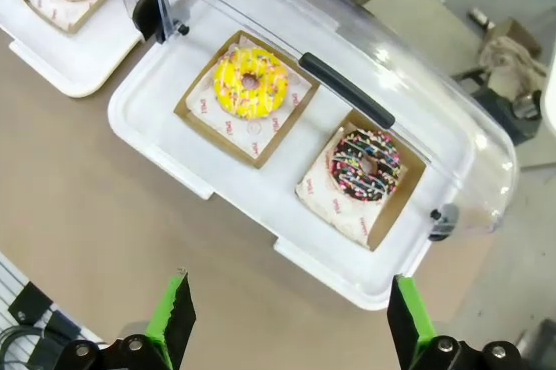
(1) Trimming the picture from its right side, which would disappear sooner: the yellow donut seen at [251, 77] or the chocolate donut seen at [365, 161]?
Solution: The chocolate donut.
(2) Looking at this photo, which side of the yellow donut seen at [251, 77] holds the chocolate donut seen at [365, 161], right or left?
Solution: Right.
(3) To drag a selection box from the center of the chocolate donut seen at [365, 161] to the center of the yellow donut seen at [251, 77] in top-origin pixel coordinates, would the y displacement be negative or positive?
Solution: Negative.
